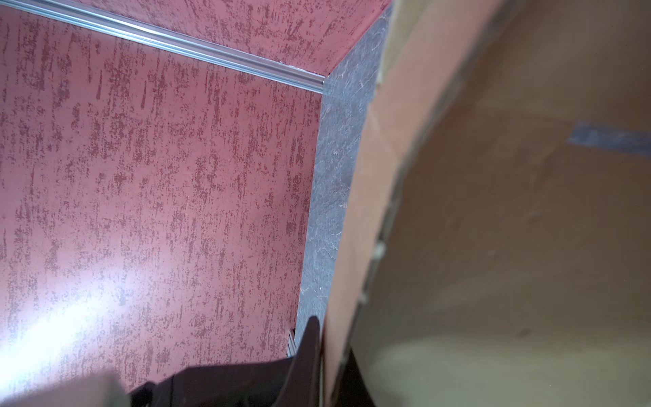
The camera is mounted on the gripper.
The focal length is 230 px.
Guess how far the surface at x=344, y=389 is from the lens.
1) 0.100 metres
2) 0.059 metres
2
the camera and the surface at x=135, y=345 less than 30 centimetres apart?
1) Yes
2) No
2
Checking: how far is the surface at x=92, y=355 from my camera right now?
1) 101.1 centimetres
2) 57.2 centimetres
2
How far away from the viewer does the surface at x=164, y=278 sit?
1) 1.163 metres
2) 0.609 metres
2
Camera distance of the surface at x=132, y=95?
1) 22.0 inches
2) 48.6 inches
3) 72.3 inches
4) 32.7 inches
1
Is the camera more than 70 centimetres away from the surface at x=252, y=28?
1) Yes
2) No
2
